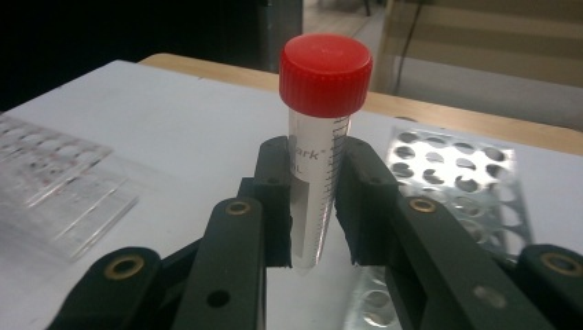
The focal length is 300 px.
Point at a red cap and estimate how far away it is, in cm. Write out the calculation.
Location: (326, 61)
Opposite edges: (279, 76), (369, 76)
Size in pixels = 369 - 279 = 90 px
Actual size ≈ 1.9 cm
Depth = focal length · actual size / size in pixels = 300 · 1.9 / 90 = 6.3 cm
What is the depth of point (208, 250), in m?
0.058
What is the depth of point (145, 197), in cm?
31.7
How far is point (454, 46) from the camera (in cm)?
129.2
